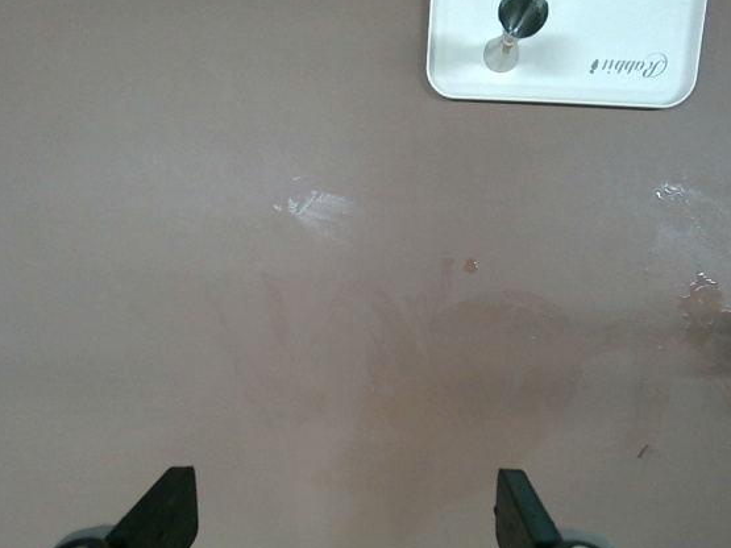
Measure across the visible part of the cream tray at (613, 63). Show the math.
Real size ≈ 31.3 cm
Edges: (427, 46), (701, 46)
Apparent size = 701 − 427 = 274 px
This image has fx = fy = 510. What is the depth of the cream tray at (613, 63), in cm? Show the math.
Distance = focal length × real size / apparent size = 510 × 31.3 / 274 = 58.3 cm
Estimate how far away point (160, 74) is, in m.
0.61
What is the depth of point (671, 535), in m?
0.66
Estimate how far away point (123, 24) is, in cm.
60.0
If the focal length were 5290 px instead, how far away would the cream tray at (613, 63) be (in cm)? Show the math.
Distance = focal length × real size / apparent size = 5290 × 31.3 / 274 = 604.3 cm
